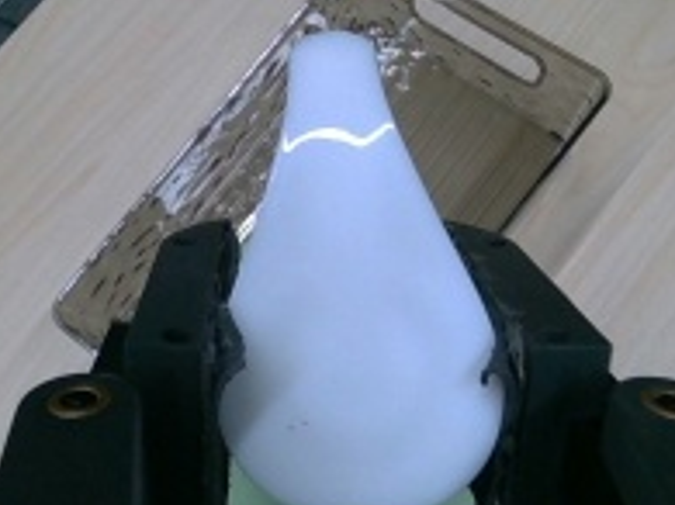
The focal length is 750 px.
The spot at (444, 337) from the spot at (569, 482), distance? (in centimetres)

2.0 cm

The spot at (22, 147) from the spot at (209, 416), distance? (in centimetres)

44.7 cm

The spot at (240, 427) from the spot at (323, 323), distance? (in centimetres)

1.5 cm

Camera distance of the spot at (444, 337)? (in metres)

0.087 m.

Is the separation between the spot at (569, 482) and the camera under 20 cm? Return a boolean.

True

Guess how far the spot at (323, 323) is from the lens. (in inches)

Around 3.5 in.

